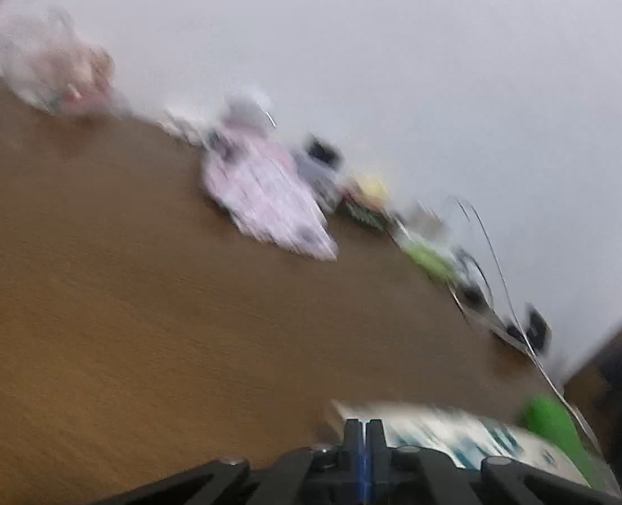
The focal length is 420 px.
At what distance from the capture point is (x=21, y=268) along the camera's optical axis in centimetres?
25.4

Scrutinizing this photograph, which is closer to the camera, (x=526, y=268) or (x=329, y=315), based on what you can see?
(x=329, y=315)

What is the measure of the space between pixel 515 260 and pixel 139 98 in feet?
2.911

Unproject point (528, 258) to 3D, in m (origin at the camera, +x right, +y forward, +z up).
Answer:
(0.520, 0.923, -0.002)

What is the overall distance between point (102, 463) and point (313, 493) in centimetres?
14.1

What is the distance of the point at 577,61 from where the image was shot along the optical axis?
728mm

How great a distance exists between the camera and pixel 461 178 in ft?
2.760

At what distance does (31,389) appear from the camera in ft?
0.596

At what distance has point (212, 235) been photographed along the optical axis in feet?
1.469

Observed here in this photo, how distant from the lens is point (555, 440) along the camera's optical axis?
36.6 centimetres

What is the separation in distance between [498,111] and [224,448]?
0.821m

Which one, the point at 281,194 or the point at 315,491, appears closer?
the point at 315,491

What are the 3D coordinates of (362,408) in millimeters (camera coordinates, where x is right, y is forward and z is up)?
(39, 313, -122)

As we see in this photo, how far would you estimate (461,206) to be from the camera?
86.4 cm

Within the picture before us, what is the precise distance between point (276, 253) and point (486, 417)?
0.976ft

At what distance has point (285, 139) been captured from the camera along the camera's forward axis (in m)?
0.792

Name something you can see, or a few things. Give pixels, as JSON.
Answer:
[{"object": "garment", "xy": [453, 433]}]

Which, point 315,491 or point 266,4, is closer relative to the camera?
point 315,491
